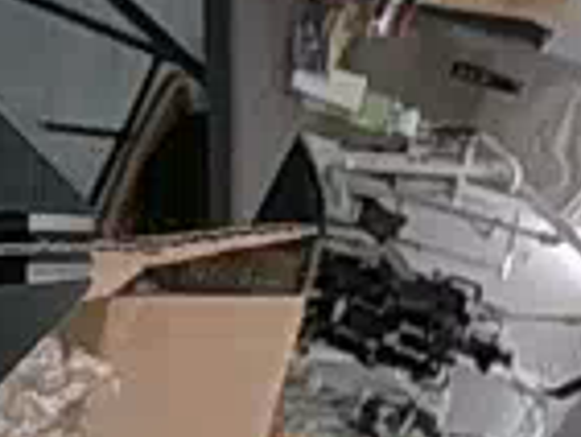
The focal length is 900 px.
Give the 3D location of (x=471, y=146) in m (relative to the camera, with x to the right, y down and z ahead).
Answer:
(0.722, -0.286, 3.476)

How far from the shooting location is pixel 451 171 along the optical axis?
3469 millimetres

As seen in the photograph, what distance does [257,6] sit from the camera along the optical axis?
1.033m

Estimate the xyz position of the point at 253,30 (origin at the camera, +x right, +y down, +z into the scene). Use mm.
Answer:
(-37, -215, 1054)

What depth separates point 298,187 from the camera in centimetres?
191.0

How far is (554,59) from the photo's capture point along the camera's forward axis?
4.395m

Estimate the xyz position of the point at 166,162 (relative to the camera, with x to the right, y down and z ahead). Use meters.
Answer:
(-0.247, -0.115, 1.949)

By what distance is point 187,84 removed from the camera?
1884mm

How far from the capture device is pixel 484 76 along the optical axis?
4.477 metres

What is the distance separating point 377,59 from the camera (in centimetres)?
454.7

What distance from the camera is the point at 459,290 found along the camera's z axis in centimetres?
292.4

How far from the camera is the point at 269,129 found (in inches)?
51.25
